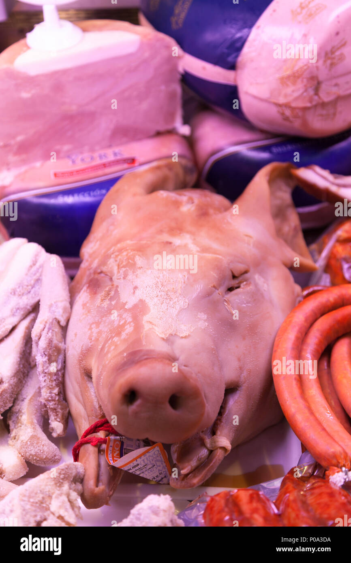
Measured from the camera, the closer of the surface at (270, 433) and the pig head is the pig head.
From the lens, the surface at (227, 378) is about 0.675 m away.
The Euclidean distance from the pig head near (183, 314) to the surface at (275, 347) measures 0.099 m.
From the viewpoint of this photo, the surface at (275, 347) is 0.707 m away.
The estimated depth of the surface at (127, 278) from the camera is 0.706 m.
